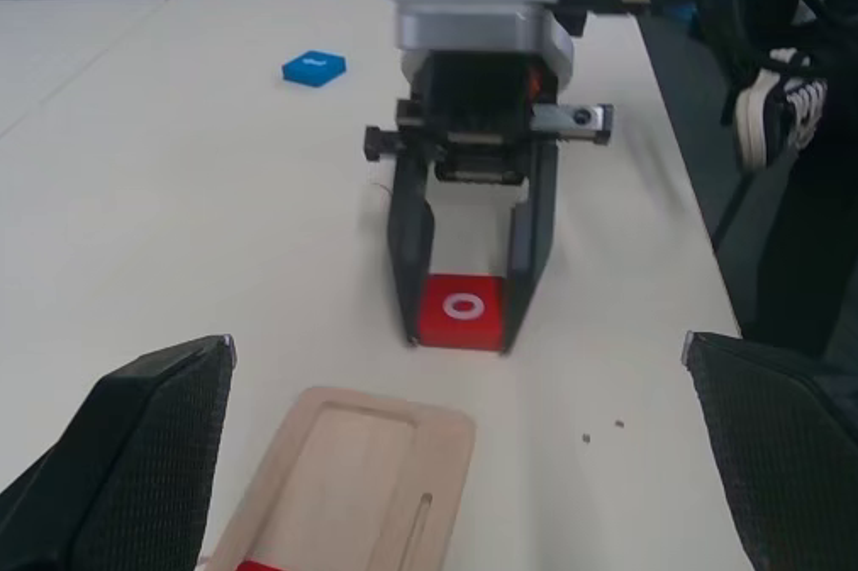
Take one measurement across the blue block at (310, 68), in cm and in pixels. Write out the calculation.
Physical size ≈ 4.0 cm
Edges: (282, 68), (345, 68)
Size in the image = 345 − 282 = 63 px
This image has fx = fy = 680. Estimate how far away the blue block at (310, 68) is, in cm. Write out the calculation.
Depth = focal length × physical size ÷ size in the image = 680 × 4.0 ÷ 63 = 43.2 cm
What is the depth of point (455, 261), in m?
0.28
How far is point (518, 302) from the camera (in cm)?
23.5
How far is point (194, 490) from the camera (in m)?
0.09
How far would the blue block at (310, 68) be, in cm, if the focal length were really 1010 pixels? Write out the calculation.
Depth = focal length × physical size ÷ size in the image = 1010 × 4.0 ÷ 63 = 64.1 cm
